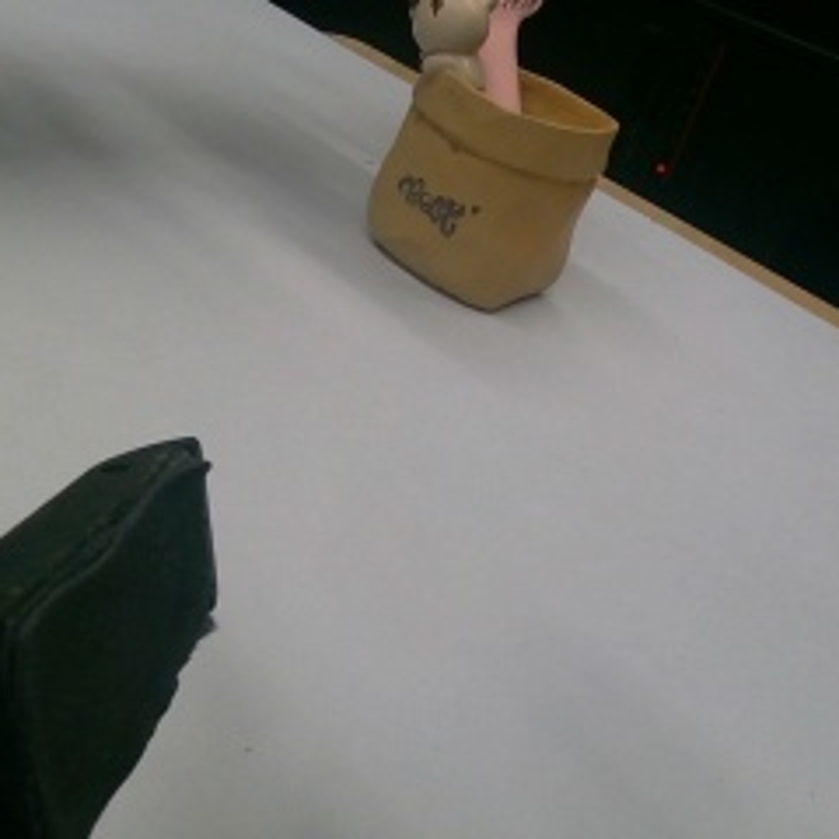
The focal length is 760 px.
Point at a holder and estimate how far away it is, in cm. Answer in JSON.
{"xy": [487, 162], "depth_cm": 27.1}
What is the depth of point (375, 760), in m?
0.146
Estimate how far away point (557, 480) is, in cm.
23.2
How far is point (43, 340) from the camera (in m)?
0.212
